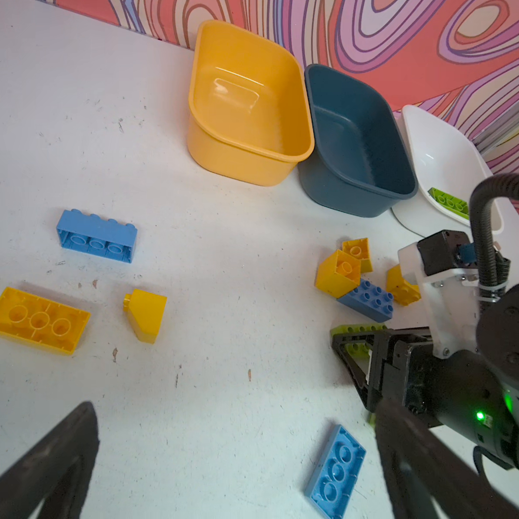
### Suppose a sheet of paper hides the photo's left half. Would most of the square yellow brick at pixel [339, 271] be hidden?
no

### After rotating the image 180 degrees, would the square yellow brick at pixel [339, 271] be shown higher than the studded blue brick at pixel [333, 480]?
no

